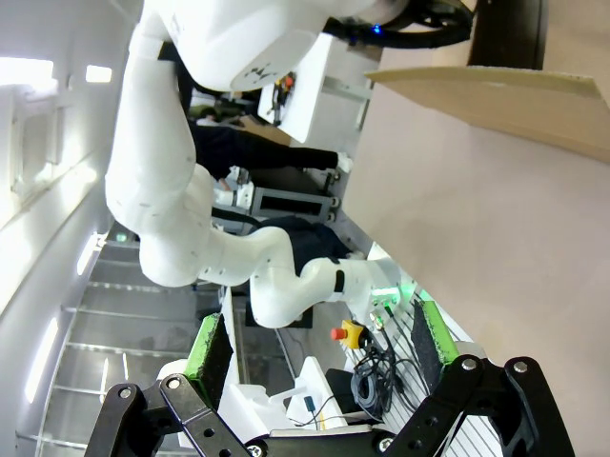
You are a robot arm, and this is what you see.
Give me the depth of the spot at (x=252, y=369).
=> 355 cm.
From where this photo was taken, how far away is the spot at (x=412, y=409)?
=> 79 cm.
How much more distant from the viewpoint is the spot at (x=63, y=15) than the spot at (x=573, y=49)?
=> 177 cm.
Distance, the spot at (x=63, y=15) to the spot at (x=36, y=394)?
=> 352 cm.
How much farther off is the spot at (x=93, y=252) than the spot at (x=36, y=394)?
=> 199 cm.
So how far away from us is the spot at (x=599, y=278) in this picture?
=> 31 cm.
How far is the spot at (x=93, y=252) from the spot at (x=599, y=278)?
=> 527 cm.
